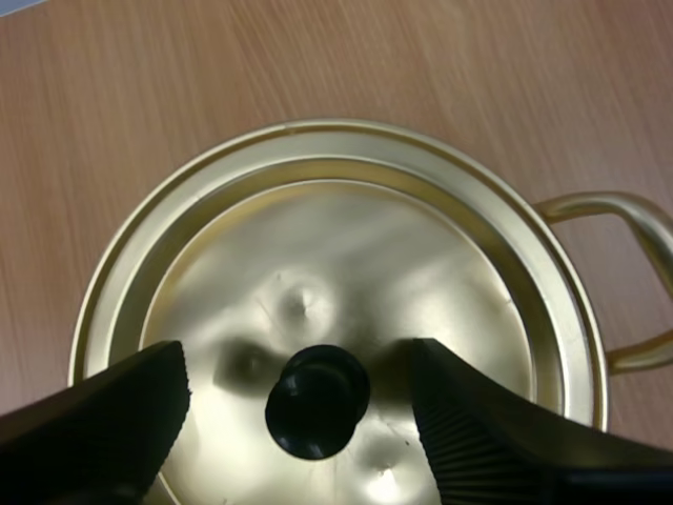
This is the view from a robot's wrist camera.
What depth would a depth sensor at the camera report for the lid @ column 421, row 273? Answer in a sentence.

Its depth is about 145 millimetres.

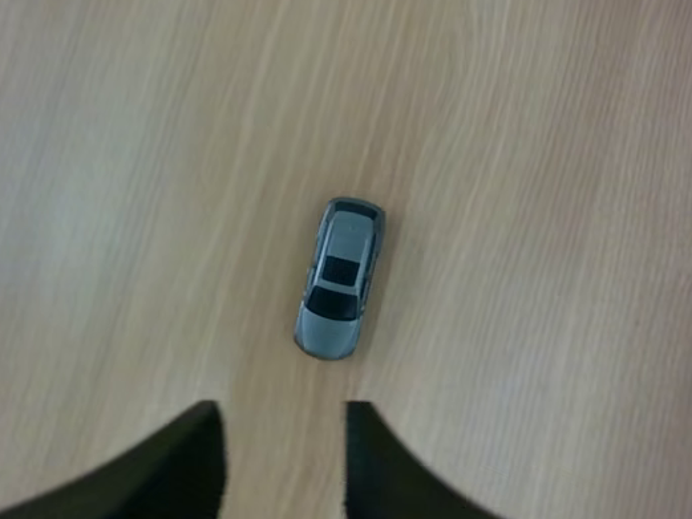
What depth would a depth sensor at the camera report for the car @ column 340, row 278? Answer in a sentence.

Its depth is about 207 millimetres.

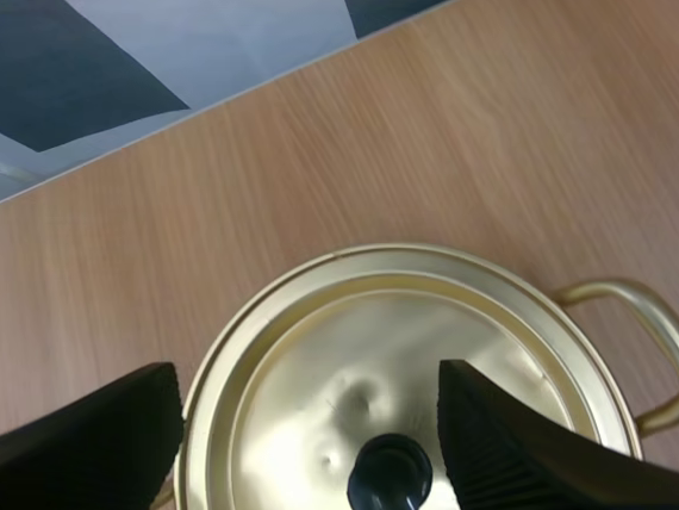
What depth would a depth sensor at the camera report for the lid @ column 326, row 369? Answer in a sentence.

Its depth is about 196 millimetres.

